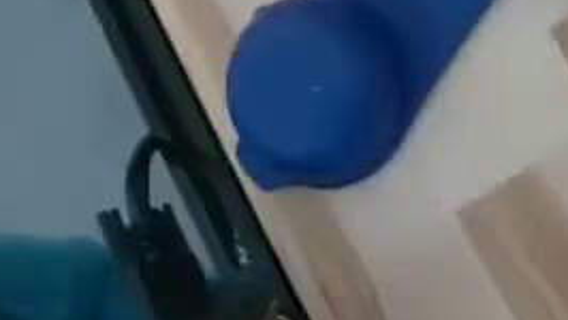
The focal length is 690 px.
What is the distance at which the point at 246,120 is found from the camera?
0.618ft

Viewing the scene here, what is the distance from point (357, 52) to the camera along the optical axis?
0.576 ft

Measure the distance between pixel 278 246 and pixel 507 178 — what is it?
7.1 cm

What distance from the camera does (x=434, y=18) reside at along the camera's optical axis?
6.97 inches

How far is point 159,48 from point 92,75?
3.1 centimetres

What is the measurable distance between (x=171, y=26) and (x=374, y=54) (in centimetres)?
7.8

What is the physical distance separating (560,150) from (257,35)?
0.08 m

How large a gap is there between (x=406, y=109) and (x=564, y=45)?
43mm

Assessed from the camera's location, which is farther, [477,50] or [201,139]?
[201,139]

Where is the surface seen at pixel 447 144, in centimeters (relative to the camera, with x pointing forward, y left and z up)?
(17.7, -4.2, 0.4)

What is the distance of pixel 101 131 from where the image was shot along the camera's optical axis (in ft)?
0.81

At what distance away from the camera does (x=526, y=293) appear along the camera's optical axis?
0.542ft

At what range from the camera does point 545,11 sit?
0.16 m

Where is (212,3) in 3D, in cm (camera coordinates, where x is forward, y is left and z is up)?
(21.9, 2.0, 4.7)

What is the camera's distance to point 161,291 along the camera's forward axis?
18.3 cm

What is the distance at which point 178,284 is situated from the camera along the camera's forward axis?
0.19 meters

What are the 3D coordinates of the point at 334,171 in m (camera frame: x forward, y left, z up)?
(0.184, -0.014, -0.003)

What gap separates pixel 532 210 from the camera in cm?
16.4
